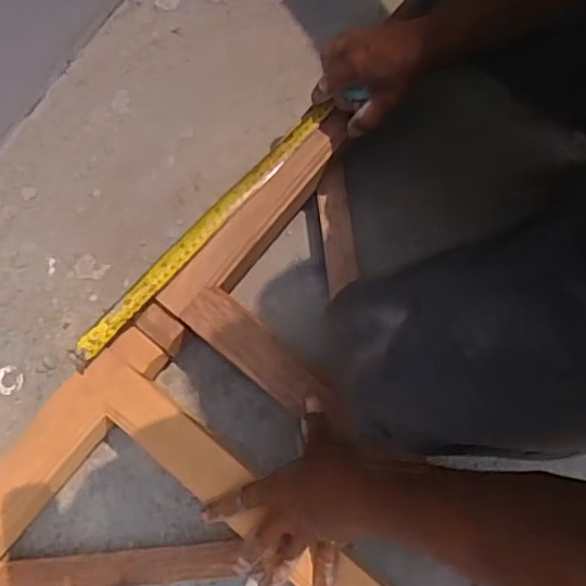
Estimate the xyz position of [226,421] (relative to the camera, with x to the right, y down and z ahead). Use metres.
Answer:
(-0.073, 0.139, 0.713)

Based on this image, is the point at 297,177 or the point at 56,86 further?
the point at 56,86

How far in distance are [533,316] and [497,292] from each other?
0.027 m

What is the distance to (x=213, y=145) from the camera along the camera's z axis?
2.559 feet

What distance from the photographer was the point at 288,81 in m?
0.811

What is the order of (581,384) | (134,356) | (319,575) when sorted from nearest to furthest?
(581,384) < (319,575) < (134,356)

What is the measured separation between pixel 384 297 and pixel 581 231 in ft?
0.460

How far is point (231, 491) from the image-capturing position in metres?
0.603

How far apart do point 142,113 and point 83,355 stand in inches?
13.00

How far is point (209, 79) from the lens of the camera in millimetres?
800

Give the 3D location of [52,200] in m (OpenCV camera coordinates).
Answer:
(-0.287, -0.111, 0.763)

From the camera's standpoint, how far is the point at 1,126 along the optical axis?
74.6cm

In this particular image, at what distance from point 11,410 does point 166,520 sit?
20.7 cm

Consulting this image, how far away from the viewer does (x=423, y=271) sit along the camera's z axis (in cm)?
48.1

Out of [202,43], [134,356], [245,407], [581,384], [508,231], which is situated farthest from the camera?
[202,43]

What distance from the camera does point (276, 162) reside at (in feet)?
2.163

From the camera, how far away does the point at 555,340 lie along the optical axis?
43.7 centimetres

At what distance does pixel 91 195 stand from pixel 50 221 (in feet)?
0.187

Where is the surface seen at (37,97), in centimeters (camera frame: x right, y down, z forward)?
(-31.8, -24.3, 78.6)

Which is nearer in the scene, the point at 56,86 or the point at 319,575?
the point at 319,575

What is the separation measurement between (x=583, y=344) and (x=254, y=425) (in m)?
0.379

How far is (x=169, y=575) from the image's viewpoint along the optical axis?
25.50 inches

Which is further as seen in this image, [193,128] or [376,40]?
[193,128]
